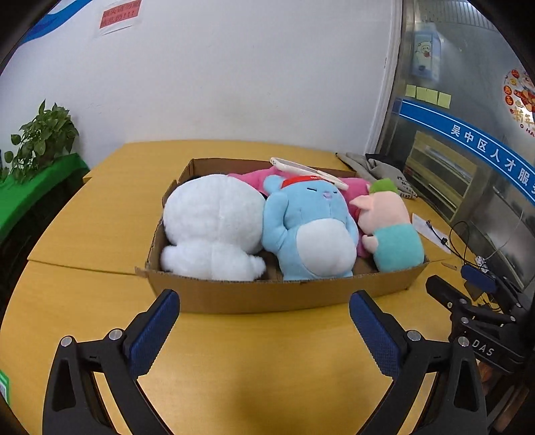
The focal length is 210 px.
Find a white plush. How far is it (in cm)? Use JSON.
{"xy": [213, 227], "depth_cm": 24.2}
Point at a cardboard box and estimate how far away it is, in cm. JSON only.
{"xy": [277, 294], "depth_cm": 22.9}
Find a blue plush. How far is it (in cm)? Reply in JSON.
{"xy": [311, 227], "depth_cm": 27.1}
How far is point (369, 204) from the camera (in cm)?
33.6
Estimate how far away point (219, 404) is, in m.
0.163
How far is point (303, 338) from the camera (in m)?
0.246
